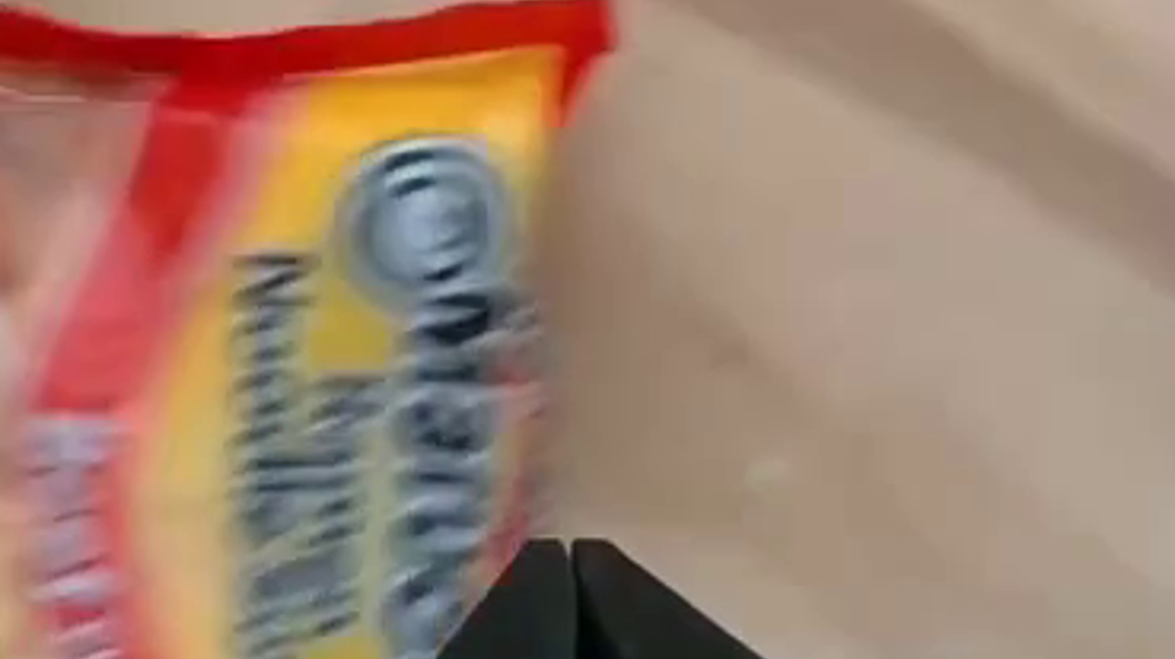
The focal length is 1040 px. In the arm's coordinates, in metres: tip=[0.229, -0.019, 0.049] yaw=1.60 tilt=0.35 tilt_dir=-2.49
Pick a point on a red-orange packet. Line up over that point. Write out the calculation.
Red-orange packet: pixel (202, 367)
Going straight down, the gripper lands at: (620, 489)
Gap right in the picture ≈ -0.063 m
Gap up in the picture ≈ 0.020 m
Picture right, in the arm's axes = (cos(yaw), sin(yaw)) = (cos(1.60), sin(1.60)) = (-0.029, 1.000)
Picture up, in the arm's axes = (-sin(yaw), cos(yaw)) = (-1.000, -0.029)
Move = gap right * picture right + gap up * picture up = -0.063 * (-0.029, 1.000) + 0.020 * (-1.000, -0.029) = (-0.018, -0.064) m
Goal = tip + move = (0.229, -0.019) + (-0.018, -0.064) = (0.211, -0.083) m
Distance to move = sqrt((-0.018)^2 + (-0.064)^2) = 0.066 m
Lined up before the move (within 0.02 m)? 0.066 >= 0.02, so no
